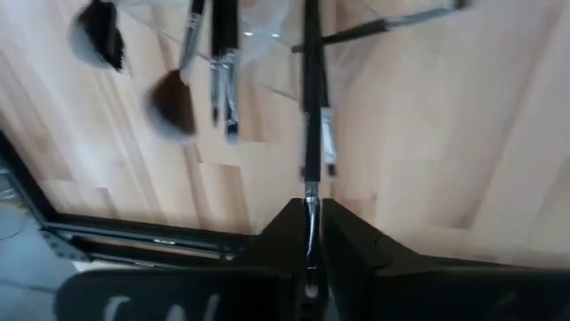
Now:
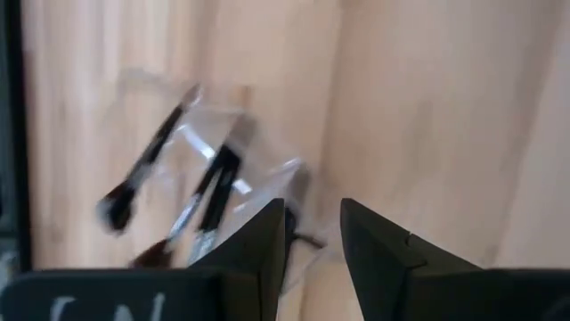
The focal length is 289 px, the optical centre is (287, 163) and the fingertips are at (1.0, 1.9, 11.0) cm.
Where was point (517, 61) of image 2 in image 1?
out of view
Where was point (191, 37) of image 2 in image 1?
out of view
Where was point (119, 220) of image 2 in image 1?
[109, 51]
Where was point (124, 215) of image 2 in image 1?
[112, 43]
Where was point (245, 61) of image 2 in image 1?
out of view
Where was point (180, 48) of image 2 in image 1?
out of view
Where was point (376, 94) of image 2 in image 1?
out of view
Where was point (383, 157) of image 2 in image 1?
out of view
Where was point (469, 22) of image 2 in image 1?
out of view
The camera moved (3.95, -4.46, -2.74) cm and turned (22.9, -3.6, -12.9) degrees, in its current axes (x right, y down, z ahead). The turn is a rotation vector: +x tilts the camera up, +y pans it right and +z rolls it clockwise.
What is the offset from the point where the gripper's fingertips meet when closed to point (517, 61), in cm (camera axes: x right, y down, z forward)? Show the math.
Same point in image 1: out of view, so can't triangulate
Depth by eye ~ 19.0 cm
Right of the camera ~ 15.3 cm
Down from the camera ~ -6.8 cm
From the fingertips = (right, down, depth) - fingertips = (15.3, -6.8, 19.0) - (1.0, 1.9, 11.0) = (14.3, -8.7, 8.0) cm
Between the fingers? no
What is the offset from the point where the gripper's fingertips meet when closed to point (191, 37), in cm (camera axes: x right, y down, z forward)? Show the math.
Same point in image 1: out of view, so can't triangulate
Depth by eye ~ 27.1 cm
Right of the camera = (x - centre x) * depth / focal length = (191 - 287) * 27.1 / 289 = -9.0 cm
Down from the camera = (y - centre y) * depth / focal length = (37 - 163) * 27.1 / 289 = -11.8 cm
From the fingertips = (right, down, depth) - fingertips = (-9.0, -11.8, 27.1) - (1.0, 1.9, 11.0) = (-10.0, -13.7, 16.1) cm
Between the fingers? no
